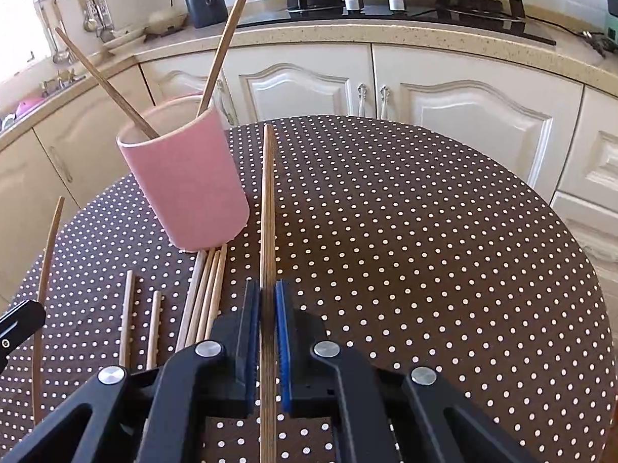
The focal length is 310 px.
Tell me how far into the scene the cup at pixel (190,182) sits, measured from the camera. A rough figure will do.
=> 221 mm
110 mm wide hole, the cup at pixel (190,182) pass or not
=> Yep
